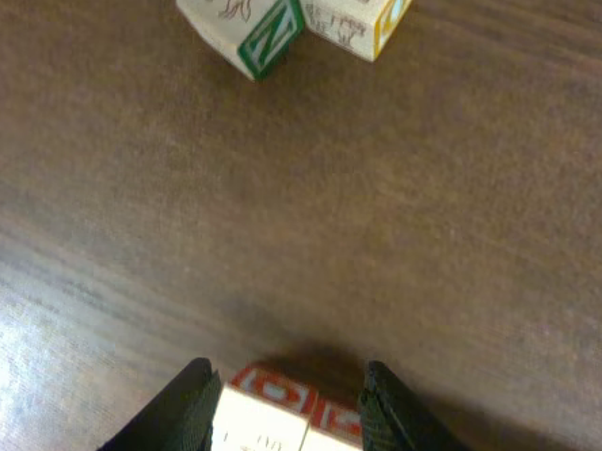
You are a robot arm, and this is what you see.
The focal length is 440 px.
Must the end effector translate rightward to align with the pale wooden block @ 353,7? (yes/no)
yes
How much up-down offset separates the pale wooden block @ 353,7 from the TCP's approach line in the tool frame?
Just 7.5 cm up.
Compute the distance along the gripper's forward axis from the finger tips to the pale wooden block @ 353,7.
Around 8.6 cm to go.
